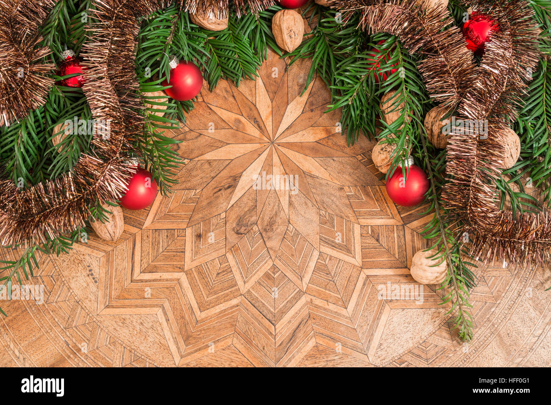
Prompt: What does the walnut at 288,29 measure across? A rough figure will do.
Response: about 3 cm

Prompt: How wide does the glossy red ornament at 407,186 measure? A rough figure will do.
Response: about 4 cm

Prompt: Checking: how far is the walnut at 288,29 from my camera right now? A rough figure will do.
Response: about 45 cm

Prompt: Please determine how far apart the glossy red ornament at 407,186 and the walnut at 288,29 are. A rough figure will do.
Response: about 19 cm

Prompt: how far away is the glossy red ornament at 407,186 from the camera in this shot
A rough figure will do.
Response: about 43 cm

